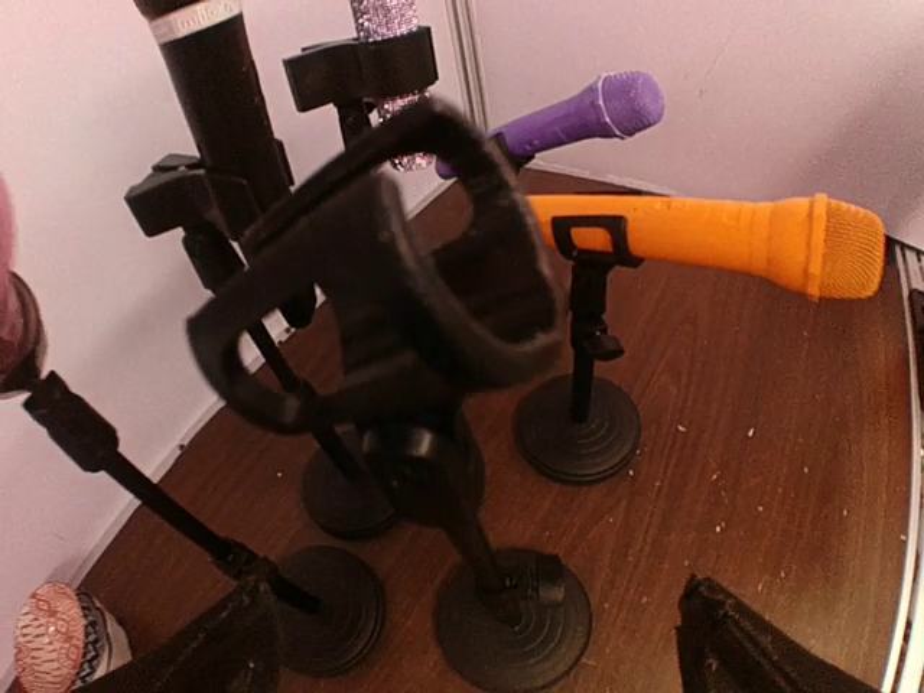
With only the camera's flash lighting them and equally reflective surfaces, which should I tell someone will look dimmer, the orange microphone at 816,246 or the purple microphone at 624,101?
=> the purple microphone
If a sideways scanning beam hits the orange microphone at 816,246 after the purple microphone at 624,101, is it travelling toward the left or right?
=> right
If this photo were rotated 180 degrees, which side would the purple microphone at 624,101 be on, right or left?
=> left
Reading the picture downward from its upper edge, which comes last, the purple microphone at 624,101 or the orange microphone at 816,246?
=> the orange microphone
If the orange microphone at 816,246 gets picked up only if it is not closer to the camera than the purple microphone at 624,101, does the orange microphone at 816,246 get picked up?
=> no
